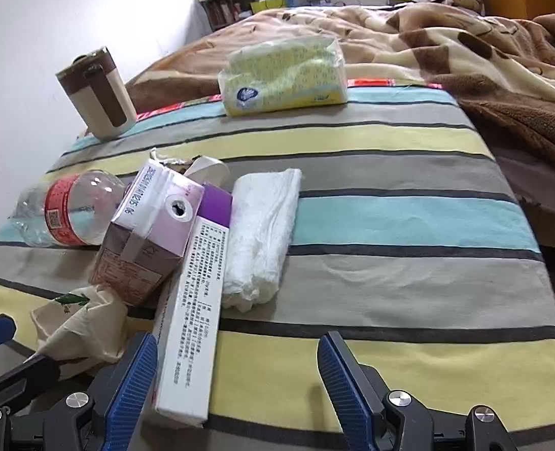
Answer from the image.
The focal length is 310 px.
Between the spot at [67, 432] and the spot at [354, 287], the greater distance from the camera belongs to the spot at [354, 287].
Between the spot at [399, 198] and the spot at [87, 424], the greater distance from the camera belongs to the spot at [399, 198].
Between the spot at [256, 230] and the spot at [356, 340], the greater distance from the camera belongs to the spot at [256, 230].
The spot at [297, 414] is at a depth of 11 centimeters.
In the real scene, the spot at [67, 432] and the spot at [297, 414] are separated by 9 centimeters, point to point.
